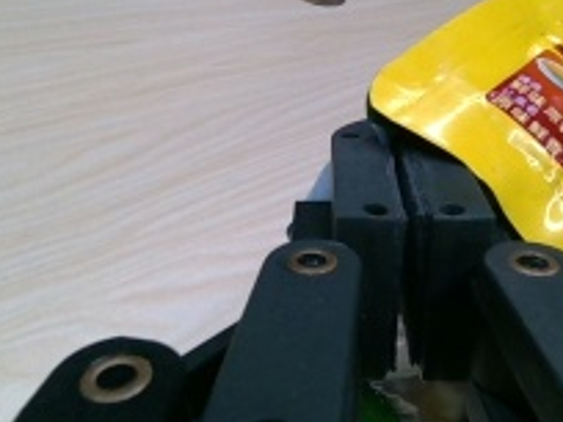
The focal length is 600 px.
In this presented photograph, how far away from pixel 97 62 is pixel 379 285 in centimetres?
39.0

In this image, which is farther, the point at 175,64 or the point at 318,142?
the point at 175,64

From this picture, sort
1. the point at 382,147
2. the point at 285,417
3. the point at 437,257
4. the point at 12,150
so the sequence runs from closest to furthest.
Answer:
the point at 285,417 < the point at 437,257 < the point at 382,147 < the point at 12,150

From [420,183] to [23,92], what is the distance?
35.9cm

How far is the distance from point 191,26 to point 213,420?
0.472 meters

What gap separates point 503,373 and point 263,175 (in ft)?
0.941

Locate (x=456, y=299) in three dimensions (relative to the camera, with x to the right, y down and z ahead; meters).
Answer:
(0.024, 0.012, 0.081)

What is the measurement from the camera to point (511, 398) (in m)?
0.072

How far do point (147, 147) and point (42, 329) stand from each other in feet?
0.437

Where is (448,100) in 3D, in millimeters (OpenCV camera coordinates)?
(29, -19, 99)

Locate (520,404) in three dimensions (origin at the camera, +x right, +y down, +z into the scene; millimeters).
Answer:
(29, 23, 71)

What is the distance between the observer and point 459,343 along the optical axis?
0.271ft

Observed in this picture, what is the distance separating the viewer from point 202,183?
34.2 cm

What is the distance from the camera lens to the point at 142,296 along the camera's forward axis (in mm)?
279

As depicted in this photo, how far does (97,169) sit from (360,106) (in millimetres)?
185

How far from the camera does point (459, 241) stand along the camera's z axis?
7.9cm

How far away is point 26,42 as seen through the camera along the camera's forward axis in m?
0.438

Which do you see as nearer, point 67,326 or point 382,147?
point 382,147

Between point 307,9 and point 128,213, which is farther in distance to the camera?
point 307,9

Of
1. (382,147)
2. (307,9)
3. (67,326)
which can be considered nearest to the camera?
(382,147)

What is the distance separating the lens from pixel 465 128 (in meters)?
0.097

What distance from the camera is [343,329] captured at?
6.3cm

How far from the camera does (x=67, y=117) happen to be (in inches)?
14.79
